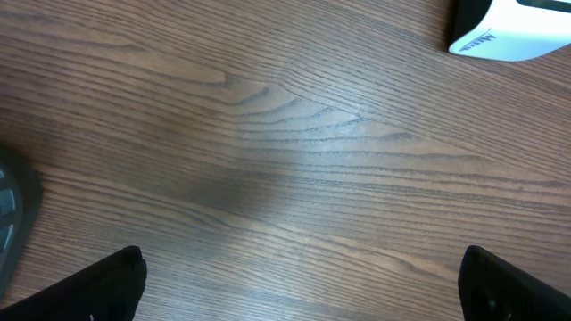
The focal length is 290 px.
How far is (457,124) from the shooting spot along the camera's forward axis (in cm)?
28.8

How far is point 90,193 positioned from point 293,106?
7.81 inches

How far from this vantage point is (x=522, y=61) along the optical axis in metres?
0.288

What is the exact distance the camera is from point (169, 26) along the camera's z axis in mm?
249

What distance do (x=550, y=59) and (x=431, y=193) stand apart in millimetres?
182

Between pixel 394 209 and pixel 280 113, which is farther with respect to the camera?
pixel 394 209

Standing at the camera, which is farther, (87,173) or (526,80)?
(526,80)

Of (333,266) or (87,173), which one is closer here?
(87,173)

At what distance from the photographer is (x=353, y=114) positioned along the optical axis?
0.902 ft

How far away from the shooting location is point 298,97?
0.878 feet

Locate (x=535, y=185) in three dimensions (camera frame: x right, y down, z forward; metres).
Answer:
(0.266, 0.026, 0.306)

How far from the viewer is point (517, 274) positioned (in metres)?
0.071

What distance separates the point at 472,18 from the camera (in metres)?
0.239

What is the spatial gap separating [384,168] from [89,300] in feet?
0.858

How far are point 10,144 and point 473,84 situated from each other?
1.402ft

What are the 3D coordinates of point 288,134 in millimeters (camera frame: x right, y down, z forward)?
(1, -25, 270)

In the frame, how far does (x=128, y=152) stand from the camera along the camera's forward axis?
10.11 inches

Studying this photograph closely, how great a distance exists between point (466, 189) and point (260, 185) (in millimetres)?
212

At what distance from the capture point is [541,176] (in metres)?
0.305

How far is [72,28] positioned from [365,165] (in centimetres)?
28.4

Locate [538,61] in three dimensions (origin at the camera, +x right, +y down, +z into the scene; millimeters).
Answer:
(254, -101, 289)
